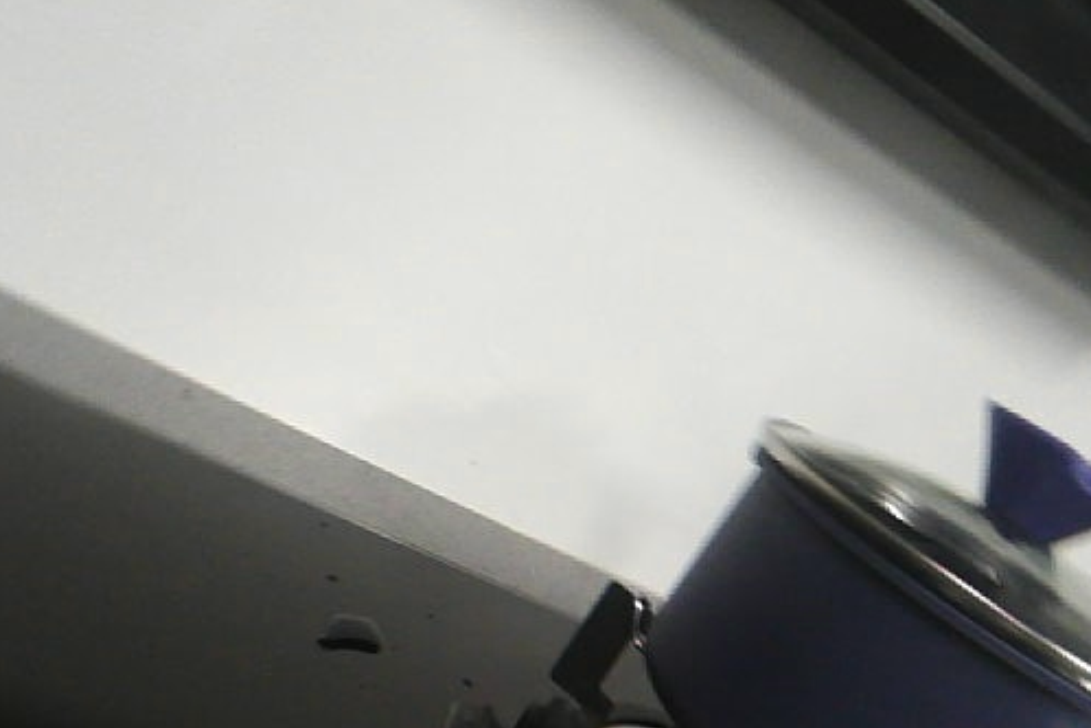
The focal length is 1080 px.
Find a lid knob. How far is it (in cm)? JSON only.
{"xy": [1046, 494], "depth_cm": 32.3}
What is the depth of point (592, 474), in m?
0.62
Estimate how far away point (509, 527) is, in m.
0.62
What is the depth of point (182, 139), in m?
0.51
